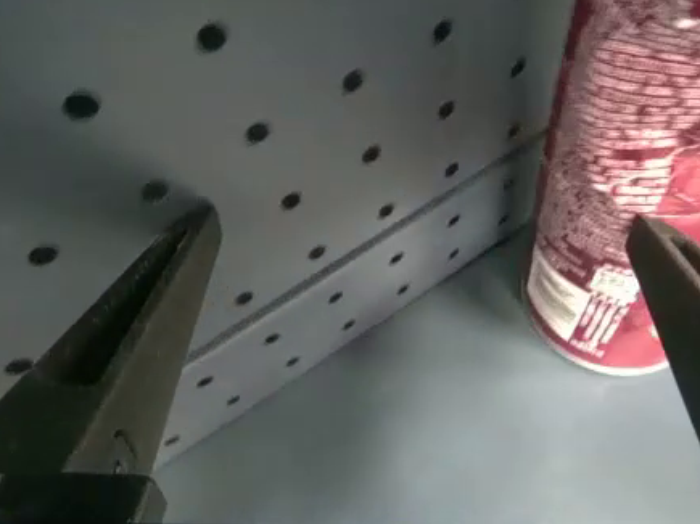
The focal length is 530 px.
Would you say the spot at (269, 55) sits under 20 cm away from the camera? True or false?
true
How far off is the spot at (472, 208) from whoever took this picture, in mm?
around 191 mm
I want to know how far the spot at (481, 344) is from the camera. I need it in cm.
around 20 cm
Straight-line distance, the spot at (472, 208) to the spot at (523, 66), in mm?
around 55 mm
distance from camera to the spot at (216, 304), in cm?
around 15 cm
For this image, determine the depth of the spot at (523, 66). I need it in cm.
around 15 cm
